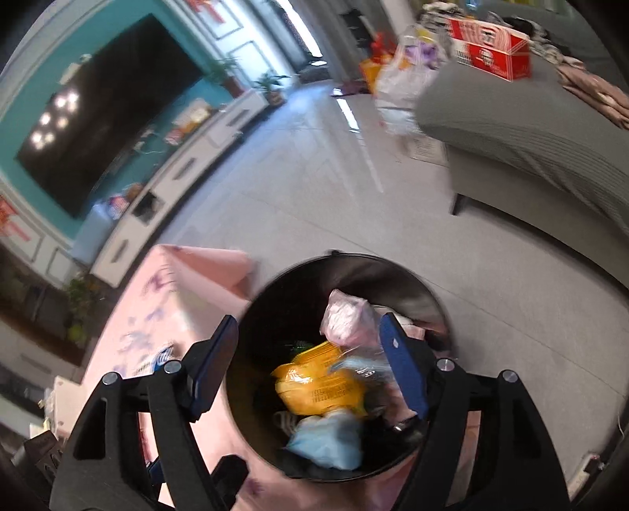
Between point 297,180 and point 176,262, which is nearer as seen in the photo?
point 176,262

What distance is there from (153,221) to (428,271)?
1893 mm

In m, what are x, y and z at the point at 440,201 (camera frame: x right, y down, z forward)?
(0.424, -0.176, 0.704)

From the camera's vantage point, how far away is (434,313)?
0.181 m

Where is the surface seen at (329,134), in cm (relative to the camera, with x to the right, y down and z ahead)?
(10.1, -69.6, 127.1)

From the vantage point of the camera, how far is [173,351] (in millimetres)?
277

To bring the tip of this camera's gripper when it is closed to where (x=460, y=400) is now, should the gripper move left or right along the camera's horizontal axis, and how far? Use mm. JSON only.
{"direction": "right", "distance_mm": 45}

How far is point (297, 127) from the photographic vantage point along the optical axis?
151.9 centimetres

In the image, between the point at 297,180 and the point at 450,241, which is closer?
the point at 450,241

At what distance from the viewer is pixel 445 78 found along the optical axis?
0.396 m

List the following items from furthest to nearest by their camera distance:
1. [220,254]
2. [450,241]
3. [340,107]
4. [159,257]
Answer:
[340,107], [220,254], [450,241], [159,257]

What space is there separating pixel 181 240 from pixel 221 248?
52.8cm

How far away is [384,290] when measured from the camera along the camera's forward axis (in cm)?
24.6

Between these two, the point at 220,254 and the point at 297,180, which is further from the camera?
the point at 297,180

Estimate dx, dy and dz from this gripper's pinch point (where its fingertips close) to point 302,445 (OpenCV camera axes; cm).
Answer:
(-0.9, 14.2, 4.6)

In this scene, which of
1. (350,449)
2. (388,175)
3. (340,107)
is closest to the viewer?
(350,449)

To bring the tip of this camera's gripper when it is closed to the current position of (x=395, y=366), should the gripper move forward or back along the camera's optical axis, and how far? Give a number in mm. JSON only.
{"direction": "back", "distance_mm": 38}

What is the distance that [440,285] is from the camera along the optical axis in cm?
57.9

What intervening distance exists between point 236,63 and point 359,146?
1700 millimetres

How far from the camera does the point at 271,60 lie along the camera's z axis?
74.37 inches

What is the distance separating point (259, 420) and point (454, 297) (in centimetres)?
54.1

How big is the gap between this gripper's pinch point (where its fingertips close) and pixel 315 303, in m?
0.182

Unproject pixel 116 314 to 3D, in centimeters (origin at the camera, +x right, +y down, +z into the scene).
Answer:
(-53.2, 16.1, 48.9)

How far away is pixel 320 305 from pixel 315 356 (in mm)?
80

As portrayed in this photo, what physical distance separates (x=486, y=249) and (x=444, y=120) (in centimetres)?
38.3

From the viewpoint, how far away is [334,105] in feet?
4.925

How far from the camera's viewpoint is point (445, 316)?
0.166 m
